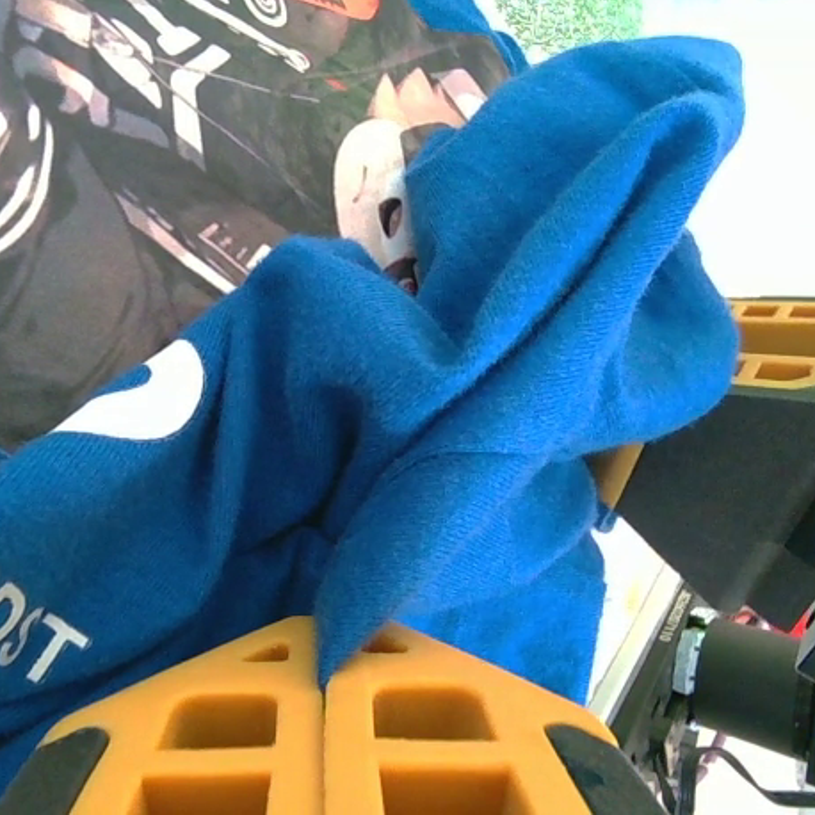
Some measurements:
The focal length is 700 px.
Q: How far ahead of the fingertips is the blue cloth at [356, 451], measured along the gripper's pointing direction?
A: 0.4 in
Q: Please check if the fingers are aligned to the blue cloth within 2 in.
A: yes
